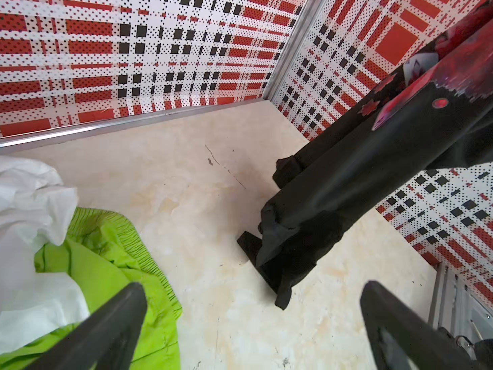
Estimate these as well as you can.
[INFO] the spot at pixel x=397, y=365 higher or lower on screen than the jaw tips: Lower
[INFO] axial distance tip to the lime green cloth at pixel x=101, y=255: 15 cm
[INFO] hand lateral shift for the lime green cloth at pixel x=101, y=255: Left: 19 cm
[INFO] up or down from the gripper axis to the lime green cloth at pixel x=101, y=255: Down
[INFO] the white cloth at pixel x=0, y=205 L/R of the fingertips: Left
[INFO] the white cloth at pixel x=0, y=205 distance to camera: 21 cm
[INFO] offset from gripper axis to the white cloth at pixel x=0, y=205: Left: 24 cm, down: 4 cm
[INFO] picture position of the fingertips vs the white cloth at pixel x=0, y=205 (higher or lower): Lower
